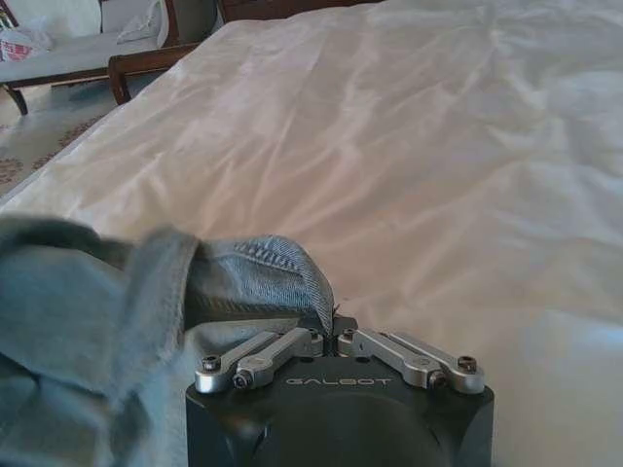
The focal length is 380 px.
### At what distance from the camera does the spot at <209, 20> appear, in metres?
2.912 metres

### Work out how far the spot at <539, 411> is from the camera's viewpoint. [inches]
10.1 inches

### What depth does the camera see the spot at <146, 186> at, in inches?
21.7 inches

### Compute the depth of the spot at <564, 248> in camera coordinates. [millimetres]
360 millimetres

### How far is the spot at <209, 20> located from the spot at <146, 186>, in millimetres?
2889 millimetres

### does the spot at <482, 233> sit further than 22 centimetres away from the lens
yes

